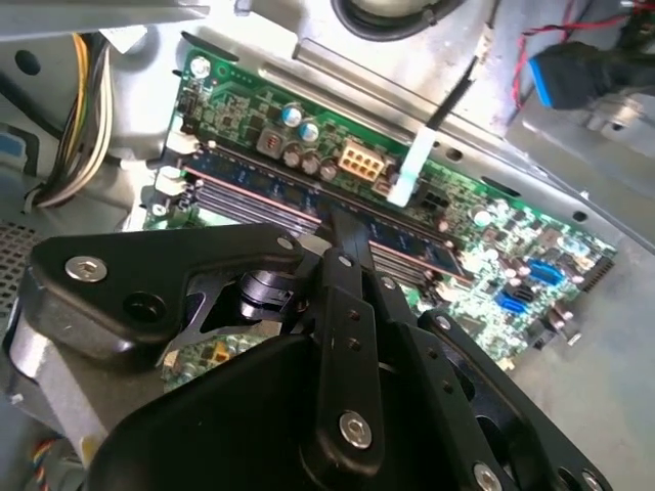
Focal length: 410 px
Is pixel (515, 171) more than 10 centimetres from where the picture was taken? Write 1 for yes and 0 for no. 1
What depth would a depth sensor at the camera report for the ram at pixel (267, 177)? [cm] Looks like 17.6 centimetres.
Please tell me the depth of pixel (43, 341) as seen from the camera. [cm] It's about 6.6 centimetres away.
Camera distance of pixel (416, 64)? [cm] It's roughly 18.6 centimetres from the lens.
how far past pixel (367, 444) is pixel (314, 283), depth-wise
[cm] Estimated 5.1 centimetres.
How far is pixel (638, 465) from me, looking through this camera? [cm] 18.5 centimetres, roughly.
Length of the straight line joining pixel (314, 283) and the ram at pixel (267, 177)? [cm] It comes to 7.9 centimetres.
